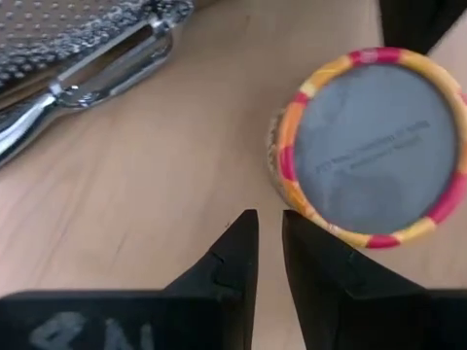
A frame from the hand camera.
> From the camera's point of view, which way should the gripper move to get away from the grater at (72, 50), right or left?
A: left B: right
B
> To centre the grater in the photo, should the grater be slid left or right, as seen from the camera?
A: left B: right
B
